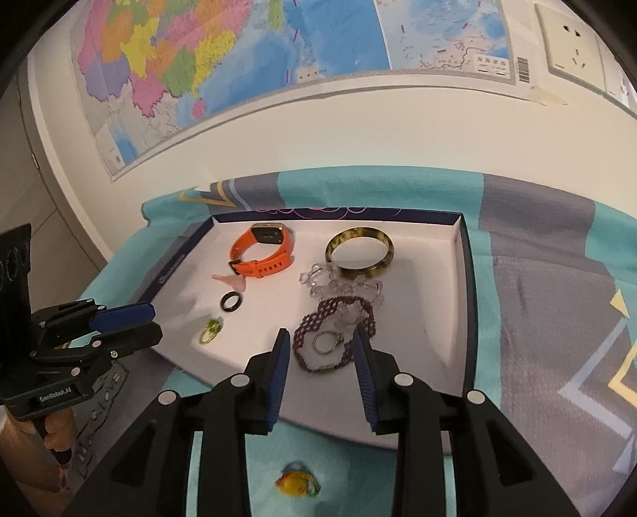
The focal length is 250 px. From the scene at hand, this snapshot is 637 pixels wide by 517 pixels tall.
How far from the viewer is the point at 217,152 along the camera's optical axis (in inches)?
12.84

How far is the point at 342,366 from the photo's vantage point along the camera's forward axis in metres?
0.153

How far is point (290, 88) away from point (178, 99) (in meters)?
0.208

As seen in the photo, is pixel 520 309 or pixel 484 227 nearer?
pixel 520 309

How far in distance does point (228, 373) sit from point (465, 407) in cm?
16.2

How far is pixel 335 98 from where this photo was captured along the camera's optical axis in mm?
219

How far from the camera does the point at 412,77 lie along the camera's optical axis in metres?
0.172

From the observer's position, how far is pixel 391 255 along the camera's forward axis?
199 mm

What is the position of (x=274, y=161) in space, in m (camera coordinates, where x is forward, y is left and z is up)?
(0.308, 0.064, 0.157)

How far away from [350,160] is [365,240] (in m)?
0.112

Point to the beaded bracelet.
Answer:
(350, 314)

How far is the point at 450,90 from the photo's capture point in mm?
165

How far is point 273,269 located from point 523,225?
0.283m

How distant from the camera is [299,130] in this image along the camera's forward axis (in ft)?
0.862

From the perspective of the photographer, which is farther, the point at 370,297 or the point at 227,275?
the point at 227,275

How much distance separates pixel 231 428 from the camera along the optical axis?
0.054m

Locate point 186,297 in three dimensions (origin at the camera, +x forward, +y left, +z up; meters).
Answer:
(0.238, 0.147, -0.025)

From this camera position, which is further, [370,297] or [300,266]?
[300,266]
